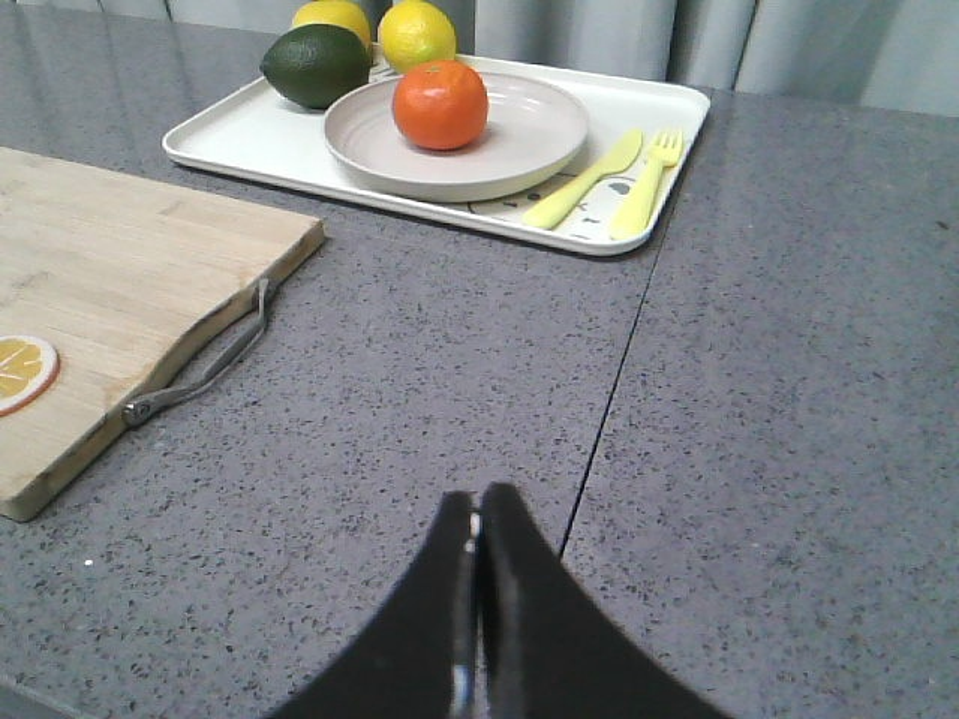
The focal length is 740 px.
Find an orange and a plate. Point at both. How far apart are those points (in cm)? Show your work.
Orange: at (441, 104), depth ~ 52.5 cm
Plate: at (537, 126), depth ~ 58.9 cm
Gap in the image plane ~ 7.3 cm
Depth gap = 58.9 - 52.5 = 6.4 cm
Straight-line distance = sqrt(gap in the image plane**2 + depth gap**2) = sqrt(7.3**2 + 6.4**2) = 9.7 cm
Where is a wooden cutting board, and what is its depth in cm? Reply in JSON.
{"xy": [128, 270], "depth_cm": 42.9}
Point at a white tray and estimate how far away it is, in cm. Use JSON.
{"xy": [255, 135], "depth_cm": 59.5}
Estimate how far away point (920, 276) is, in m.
0.44
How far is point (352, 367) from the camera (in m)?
0.39
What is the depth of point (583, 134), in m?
0.53
